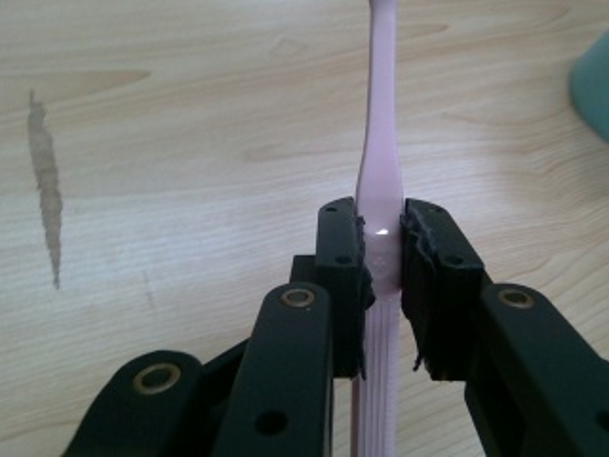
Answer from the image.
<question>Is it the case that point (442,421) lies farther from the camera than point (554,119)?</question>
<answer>no</answer>
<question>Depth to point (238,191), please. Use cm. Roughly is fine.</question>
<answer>21 centimeters</answer>
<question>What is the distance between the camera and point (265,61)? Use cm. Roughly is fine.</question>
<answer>22 centimeters</answer>
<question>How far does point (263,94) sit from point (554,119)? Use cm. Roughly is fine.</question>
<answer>18 centimeters</answer>
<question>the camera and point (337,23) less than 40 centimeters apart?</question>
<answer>yes</answer>
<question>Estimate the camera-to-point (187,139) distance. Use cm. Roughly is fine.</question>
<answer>21 centimeters</answer>
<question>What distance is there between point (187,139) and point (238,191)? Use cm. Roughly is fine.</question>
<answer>4 centimeters</answer>
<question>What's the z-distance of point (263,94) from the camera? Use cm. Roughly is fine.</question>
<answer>22 centimeters</answer>
